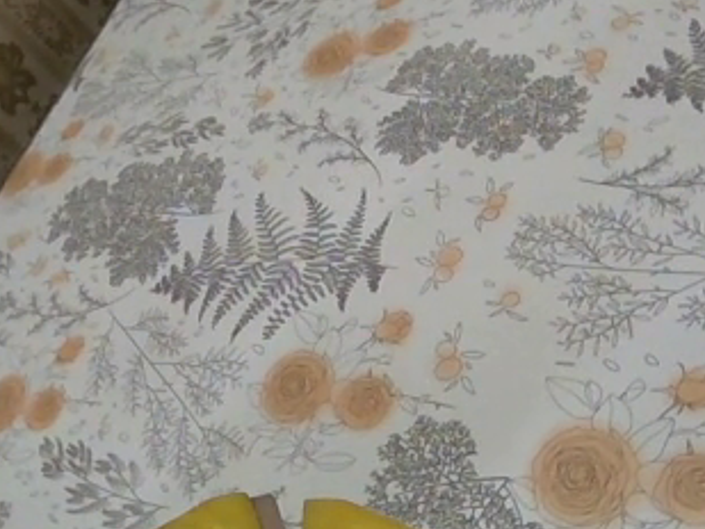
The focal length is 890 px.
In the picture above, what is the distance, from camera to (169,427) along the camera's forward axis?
470mm

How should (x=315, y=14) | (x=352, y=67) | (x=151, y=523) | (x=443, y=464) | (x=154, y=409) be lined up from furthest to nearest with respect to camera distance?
(x=315, y=14) > (x=352, y=67) > (x=154, y=409) > (x=151, y=523) > (x=443, y=464)

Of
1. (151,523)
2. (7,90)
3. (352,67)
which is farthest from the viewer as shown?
(7,90)

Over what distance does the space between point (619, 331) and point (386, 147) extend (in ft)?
0.596

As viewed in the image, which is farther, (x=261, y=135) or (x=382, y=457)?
(x=261, y=135)

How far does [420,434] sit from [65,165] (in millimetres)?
394

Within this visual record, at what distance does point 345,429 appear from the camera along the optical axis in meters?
0.420

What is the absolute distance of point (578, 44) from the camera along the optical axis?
1.584 ft

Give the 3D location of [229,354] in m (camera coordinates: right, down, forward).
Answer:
(-0.067, 0.048, 0.478)

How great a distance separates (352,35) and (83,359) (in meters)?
0.269

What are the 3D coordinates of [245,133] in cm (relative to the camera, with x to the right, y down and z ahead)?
(-7.1, -8.6, 57.8)

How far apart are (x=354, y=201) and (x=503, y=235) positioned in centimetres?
9.5

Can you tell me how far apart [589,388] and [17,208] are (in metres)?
0.466

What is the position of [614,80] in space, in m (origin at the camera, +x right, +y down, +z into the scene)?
(0.131, -0.093, 0.457)

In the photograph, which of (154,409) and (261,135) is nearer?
(154,409)

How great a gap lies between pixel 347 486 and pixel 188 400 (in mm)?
115

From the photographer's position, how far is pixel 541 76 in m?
0.482

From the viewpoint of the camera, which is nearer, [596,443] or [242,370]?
[596,443]

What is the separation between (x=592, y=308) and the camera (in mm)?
395

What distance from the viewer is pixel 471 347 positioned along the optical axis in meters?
0.412

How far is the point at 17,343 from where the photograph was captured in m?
0.571

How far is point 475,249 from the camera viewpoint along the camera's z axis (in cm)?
44.0

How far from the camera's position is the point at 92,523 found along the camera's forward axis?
459mm
